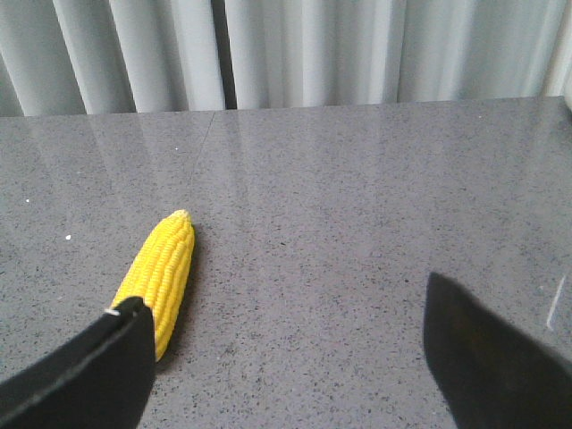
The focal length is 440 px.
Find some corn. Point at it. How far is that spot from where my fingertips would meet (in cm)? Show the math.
Where the fingertips would meet: at (294, 324), depth ≈ 11.7 cm
Corn: at (157, 274), depth ≈ 35.6 cm
Ahead = object depth − fingertip depth = 35.6 − 11.7 = 23.9 cm
Right of the fingertips ≈ -10.4 cm
Down from the fingertips ≈ 2.5 cm
Straight-line distance = √(ahead² + right² + down²) = √(23.9² + (-10.4)² + 2.5²) = 26.2 cm
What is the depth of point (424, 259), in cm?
42.1
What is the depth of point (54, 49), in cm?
72.4
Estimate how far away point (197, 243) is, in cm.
45.7
